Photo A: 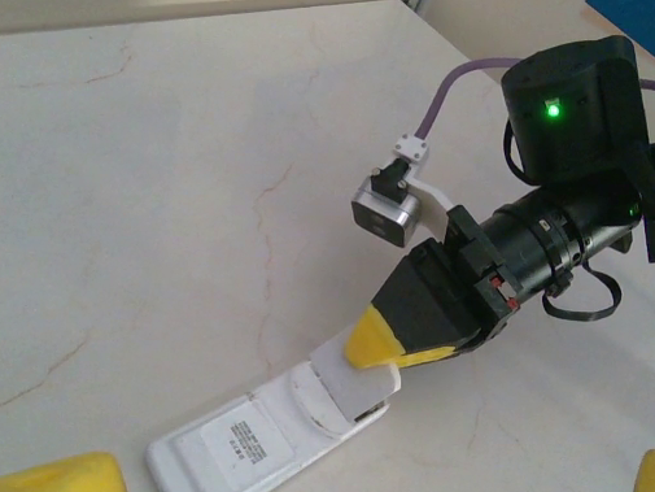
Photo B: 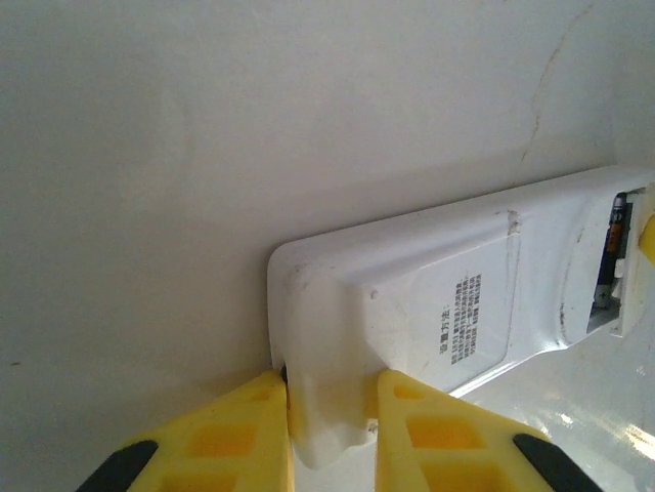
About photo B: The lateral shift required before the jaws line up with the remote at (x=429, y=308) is two centimetres right.
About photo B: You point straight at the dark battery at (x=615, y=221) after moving nine centimetres right and two centimetres up.
